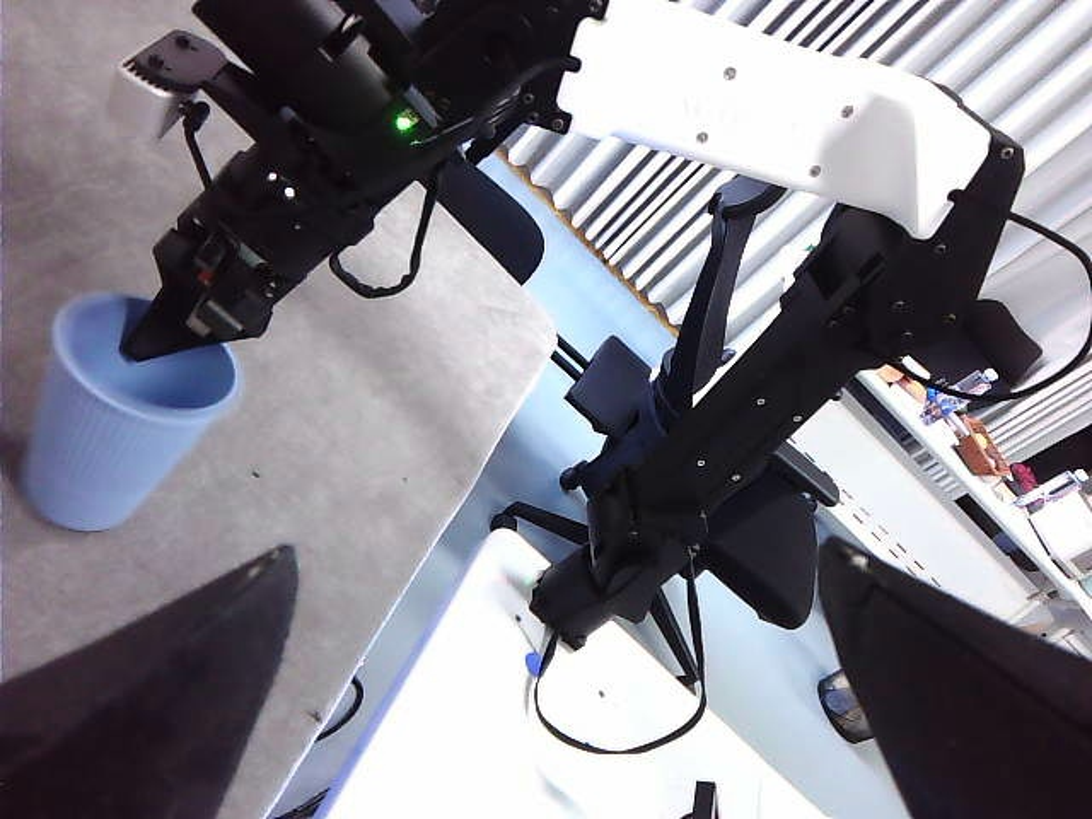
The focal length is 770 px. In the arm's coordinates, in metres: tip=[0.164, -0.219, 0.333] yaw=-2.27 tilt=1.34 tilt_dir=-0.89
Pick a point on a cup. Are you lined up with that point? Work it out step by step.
Cup: pixel (103, 444)
Where the gripper would land, going straight down: below the image
Gap right in the image ~ -0.082 m
Gap up in the image ~ 0.186 m
Image right, in the arm's axes = (cos(yaw), sin(yaw)) = (cos(-2.27), sin(-2.27)) = (-0.644, -0.765)
Image up, in the arm's axes = (-sin(yaw), cos(yaw)) = (0.765, -0.644)
Move = gap right * image right + gap up * image up = -0.082 * (-0.644, -0.765) + 0.186 * (0.765, -0.644) = (0.195, -0.057) m
Goal = tip + move = (0.164, -0.219) + (0.195, -0.057) = (0.359, -0.276) m
Length of the move = sqrt(0.195**2 + (-0.057)**2) = 0.203 m
Lined up (within 0.02 m)? 0.203 >= 0.02, so no
